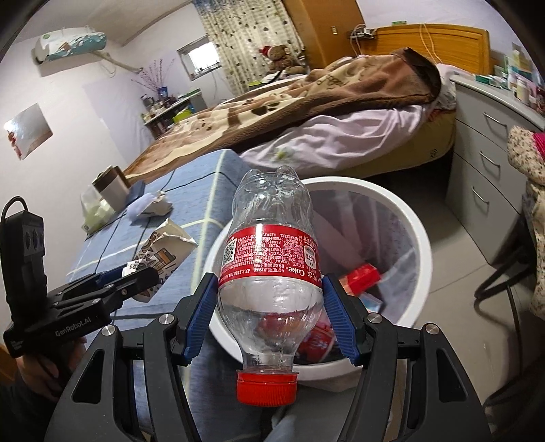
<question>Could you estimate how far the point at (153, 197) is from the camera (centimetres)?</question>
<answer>roughly 38.1 centimetres</answer>
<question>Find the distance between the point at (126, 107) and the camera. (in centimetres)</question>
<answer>roughly 175.5 centimetres</answer>
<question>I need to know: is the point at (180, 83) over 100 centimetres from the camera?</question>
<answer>yes</answer>
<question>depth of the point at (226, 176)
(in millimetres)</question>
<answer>roughly 434 millimetres</answer>
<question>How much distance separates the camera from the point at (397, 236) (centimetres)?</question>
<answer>roughly 20.7 centimetres</answer>
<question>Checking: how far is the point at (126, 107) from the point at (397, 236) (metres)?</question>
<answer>roughly 2.753 metres</answer>
